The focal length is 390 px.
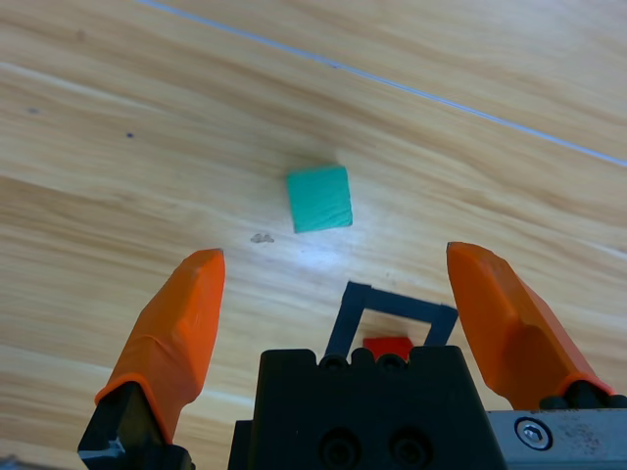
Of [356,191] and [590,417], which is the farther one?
[356,191]

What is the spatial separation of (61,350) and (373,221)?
278 millimetres

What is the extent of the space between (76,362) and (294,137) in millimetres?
259

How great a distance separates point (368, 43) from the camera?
27.0 cm

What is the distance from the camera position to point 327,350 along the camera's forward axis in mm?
332

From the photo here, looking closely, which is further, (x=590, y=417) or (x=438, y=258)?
(x=438, y=258)

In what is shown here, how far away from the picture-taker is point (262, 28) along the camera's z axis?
264mm

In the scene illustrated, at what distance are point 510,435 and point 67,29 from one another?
1.070 ft

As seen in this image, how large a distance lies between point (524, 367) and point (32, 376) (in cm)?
37.5

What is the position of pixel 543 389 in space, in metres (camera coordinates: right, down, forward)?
(0.054, 0.035, 0.089)

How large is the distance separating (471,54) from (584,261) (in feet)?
0.654

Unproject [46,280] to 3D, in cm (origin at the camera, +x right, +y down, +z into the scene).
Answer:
(-20.9, 3.3, 30.0)

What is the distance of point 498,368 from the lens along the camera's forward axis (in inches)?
4.14

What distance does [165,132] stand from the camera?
277mm

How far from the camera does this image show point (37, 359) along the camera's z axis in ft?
1.039

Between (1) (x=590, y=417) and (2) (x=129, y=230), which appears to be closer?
(1) (x=590, y=417)

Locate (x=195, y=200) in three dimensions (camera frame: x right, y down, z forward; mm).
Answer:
(-89, -29, 292)

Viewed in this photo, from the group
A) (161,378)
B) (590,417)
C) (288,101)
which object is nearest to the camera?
(590,417)

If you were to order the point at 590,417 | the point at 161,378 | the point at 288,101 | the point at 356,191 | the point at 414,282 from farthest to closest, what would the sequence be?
the point at 414,282
the point at 356,191
the point at 288,101
the point at 161,378
the point at 590,417

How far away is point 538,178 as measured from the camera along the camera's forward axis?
0.304m

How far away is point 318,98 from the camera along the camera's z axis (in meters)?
0.278

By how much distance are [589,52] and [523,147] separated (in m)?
0.080

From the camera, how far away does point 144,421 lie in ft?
0.267
